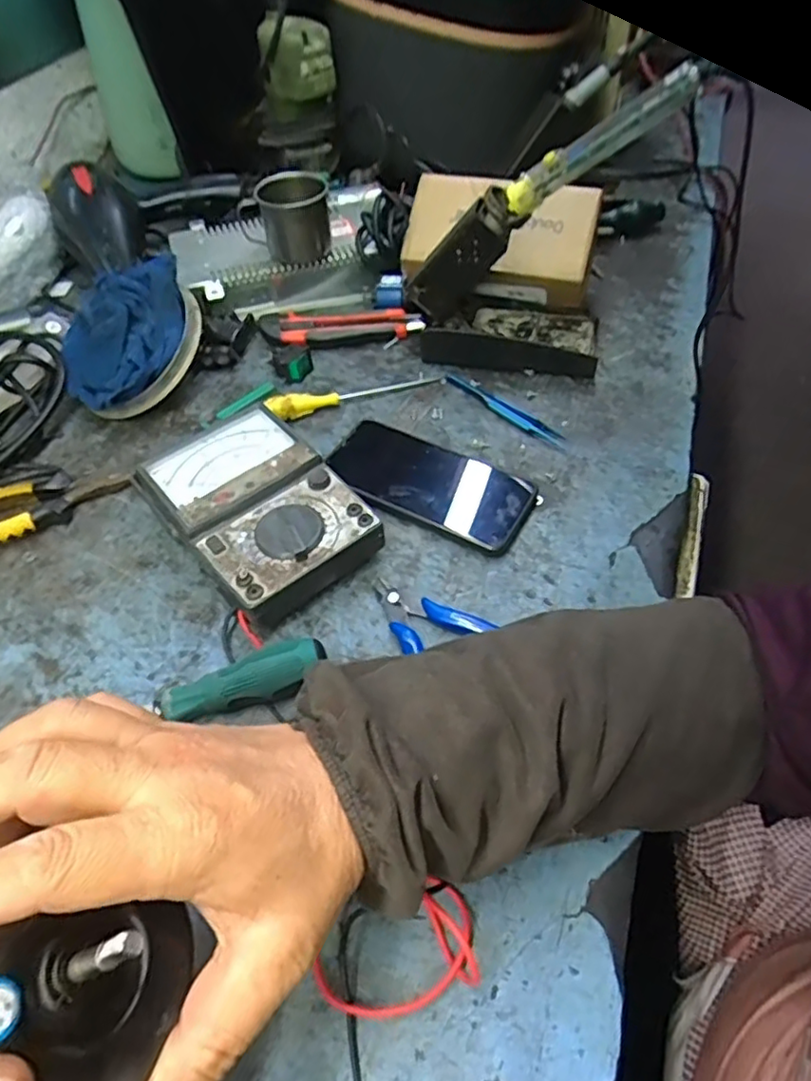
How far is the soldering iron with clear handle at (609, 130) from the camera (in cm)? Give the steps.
Opposite edges: (507, 206), (711, 63)
Actual span ≈ 18.7 cm
Apparent span = √((711 − 507)² + (206 − 63)²) = 249 px
Focal length ≈ 640 px
Distance from the camera = focal length × actual span / apparent span = 640 × 18.7 / 249 = 48.1 cm
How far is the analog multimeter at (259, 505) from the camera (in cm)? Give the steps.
Opposite edges: (198, 437), (327, 590)
Actual span ≈ 14.7 cm
Apparent span = √((327 − 198)² + (590 − 437)²) = 200 px
Distance from the camera = focal length × actual span / apparent span = 640 × 14.7 / 200 = 47.0 cm
